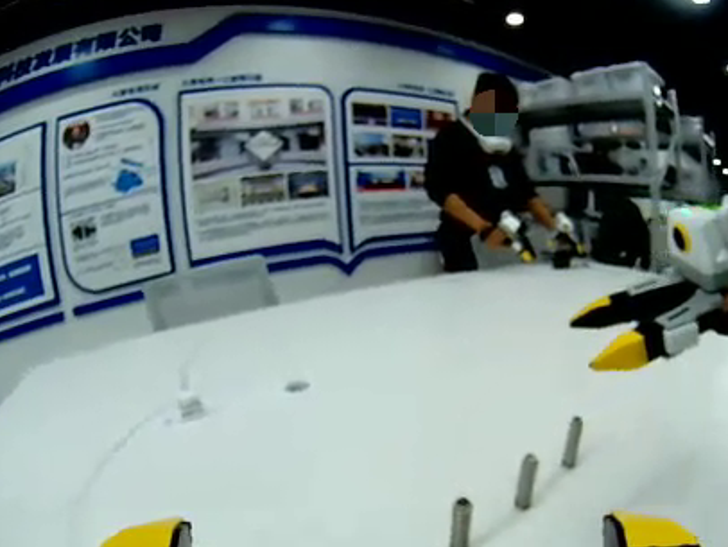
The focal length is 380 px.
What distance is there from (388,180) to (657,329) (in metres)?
2.39

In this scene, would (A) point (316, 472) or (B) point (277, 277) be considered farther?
(B) point (277, 277)

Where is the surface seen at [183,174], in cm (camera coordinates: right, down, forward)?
(-101.6, -59.5, 194.9)

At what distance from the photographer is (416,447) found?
391mm

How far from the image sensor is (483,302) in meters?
0.99

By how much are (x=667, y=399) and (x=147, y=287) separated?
124.8 cm

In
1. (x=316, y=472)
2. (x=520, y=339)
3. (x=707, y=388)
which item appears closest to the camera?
(x=316, y=472)

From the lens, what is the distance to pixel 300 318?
97.5 centimetres

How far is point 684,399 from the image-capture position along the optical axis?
39.2cm

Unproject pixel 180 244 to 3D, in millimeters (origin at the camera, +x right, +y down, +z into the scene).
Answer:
(-1043, -199, 1994)

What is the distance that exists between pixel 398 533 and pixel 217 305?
99.2cm

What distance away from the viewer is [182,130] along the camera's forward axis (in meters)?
1.91

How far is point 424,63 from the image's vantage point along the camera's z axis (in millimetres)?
2536

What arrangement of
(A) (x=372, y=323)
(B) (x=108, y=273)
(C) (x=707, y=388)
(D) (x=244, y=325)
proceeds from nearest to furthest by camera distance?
(C) (x=707, y=388) < (A) (x=372, y=323) < (D) (x=244, y=325) < (B) (x=108, y=273)

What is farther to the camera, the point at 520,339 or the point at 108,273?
the point at 108,273

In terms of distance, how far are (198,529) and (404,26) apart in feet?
9.99

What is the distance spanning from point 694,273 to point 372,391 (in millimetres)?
446

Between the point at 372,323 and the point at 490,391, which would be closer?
the point at 490,391

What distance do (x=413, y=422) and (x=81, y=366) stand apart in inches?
33.02

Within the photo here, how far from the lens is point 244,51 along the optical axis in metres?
2.00

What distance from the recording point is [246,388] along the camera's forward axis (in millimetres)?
581

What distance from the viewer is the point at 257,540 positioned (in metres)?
0.26

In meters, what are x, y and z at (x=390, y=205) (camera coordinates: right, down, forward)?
(0.171, -0.466, 2.559)
